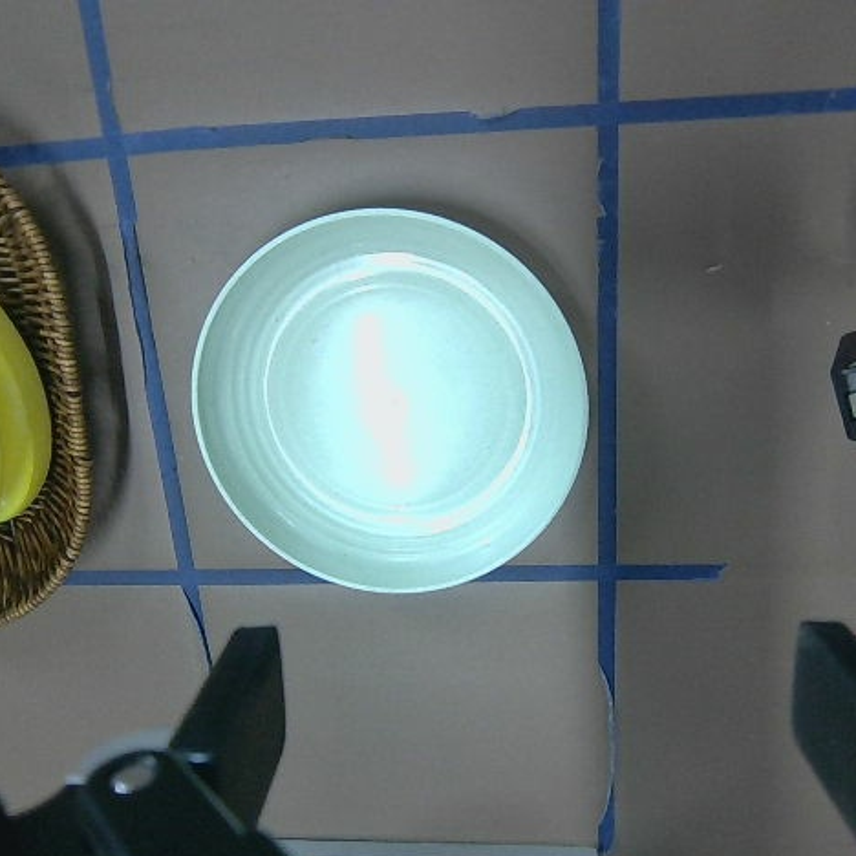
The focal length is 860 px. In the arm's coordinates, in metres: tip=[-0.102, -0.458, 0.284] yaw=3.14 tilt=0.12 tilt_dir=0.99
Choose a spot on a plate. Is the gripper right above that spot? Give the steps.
Plate: pixel (390, 383)
Going straight down, the gripper lands at: (545, 351)
Offset right in the image ≈ -0.079 m
Offset up in the image ≈ -0.018 m
Image right, in the arm's axes = (cos(yaw), sin(yaw)) = (cos(3.14), sin(3.14)) = (-1.000, 0.002)
Image up, in the arm's axes = (-sin(yaw), cos(yaw)) = (-0.002, -1.000)
Move = offset right × image right + offset up × image up = -0.079 × (-1.000, 0.002) + (-0.018) × (-0.002, -1.000) = (0.079, 0.018) m
Goal = tip + move = (-0.102, -0.458) + (0.079, 0.018) = (-0.023, -0.440) m
Distance to move = √(0.079² + 0.018²) = 0.081 m
Lined up (within 0.02 m)? 0.081 ≥ 0.02, so no
